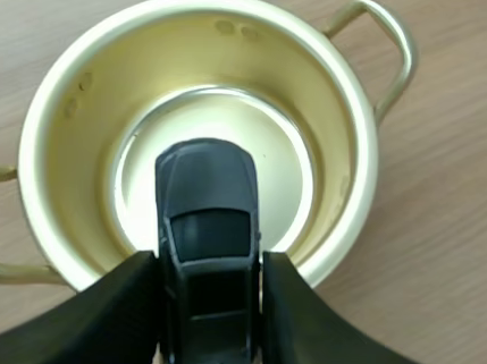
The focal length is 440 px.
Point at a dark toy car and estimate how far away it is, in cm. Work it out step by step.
Pixel: (209, 270)
Edges: (162, 272), (258, 267)
Size in pixels = sqrt((258 - 162)**2 + (272 - 267)**2) = 96 px
Physical size ~ 2.4 cm
Distance = focal length * physical size / size in pixels = 440 * 2.4 / 96 = 11.0 cm
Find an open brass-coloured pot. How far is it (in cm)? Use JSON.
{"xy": [201, 20], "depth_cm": 23.2}
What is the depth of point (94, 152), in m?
0.244
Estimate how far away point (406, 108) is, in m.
0.289
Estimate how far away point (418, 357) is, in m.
0.236
